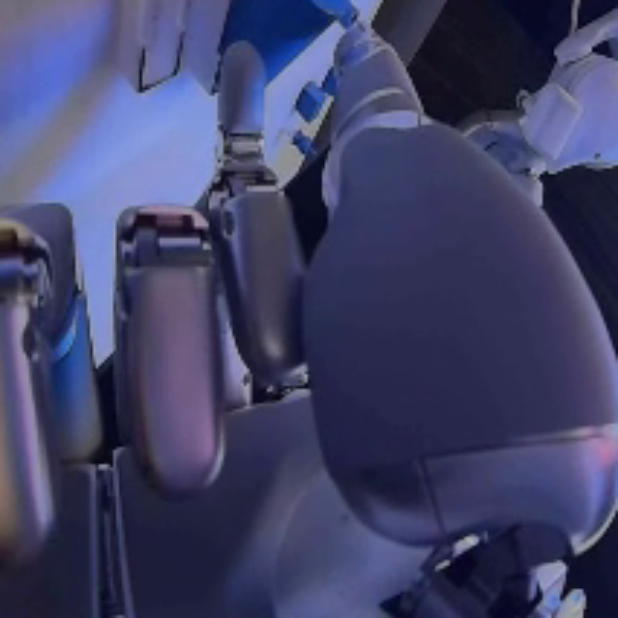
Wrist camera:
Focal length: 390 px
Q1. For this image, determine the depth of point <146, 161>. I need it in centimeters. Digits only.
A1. 17.8

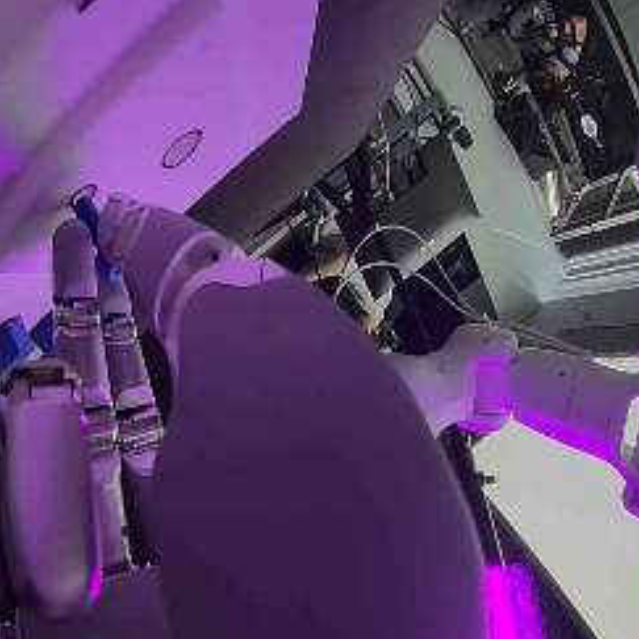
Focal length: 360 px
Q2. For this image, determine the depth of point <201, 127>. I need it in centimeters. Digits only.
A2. 14.8

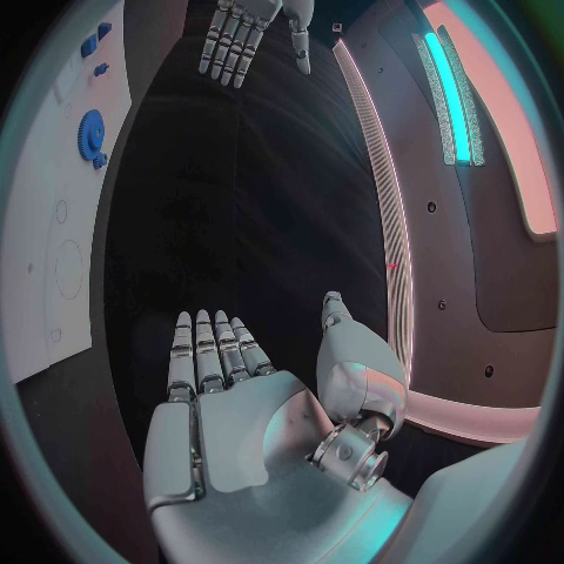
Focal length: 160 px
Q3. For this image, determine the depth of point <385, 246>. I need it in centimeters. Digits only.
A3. 123.8

